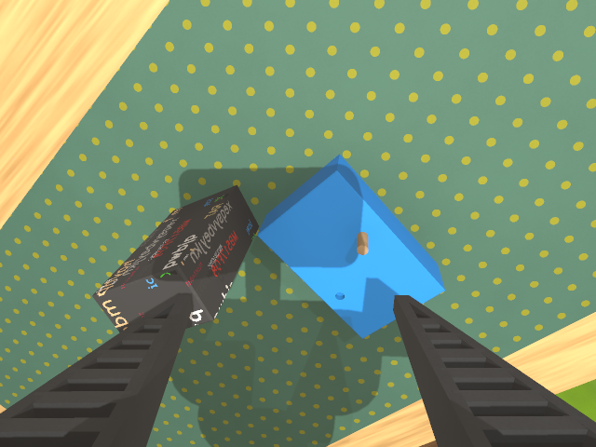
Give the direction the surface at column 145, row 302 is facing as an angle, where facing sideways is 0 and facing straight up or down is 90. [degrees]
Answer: 90 deg
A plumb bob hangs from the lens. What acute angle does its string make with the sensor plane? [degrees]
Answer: 62 deg
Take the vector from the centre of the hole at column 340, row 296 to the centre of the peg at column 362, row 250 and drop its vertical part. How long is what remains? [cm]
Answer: 3 cm
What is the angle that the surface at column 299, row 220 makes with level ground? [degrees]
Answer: 0 deg
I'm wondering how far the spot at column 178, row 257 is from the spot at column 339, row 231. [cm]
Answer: 7 cm
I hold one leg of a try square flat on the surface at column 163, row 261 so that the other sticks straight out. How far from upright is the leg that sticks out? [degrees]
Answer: 90 deg
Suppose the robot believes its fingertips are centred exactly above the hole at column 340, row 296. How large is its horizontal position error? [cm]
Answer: 4 cm
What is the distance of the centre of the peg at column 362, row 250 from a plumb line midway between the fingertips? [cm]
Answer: 2 cm
